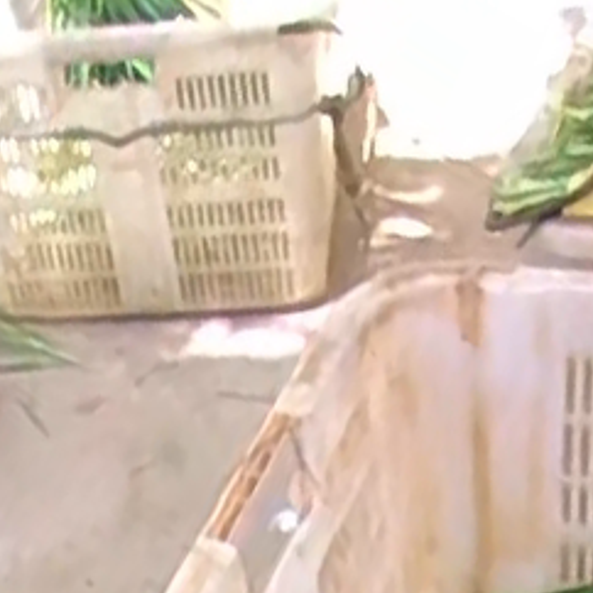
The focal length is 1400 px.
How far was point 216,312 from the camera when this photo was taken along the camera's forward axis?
1.54 metres

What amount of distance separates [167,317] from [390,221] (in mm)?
326

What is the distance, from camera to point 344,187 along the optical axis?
4.712 feet

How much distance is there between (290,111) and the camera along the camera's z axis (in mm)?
1364

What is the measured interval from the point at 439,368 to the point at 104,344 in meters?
0.68

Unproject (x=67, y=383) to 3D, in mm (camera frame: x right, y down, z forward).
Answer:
(-241, 92, 1469)

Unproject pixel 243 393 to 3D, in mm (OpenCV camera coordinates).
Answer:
(-53, 98, 1408)

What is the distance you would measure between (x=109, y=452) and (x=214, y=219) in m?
0.27

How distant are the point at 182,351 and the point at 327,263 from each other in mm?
181

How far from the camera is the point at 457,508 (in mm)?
968

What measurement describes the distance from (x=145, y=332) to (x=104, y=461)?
206 mm

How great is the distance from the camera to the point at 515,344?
2.975 feet

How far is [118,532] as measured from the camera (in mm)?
1262

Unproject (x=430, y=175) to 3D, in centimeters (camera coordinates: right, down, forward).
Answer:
(16.7, -15.1, 176.7)

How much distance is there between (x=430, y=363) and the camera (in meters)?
0.91

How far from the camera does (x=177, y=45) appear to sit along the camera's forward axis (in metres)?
1.34

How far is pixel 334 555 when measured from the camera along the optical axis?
850 millimetres

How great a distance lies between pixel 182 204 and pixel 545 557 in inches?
25.04
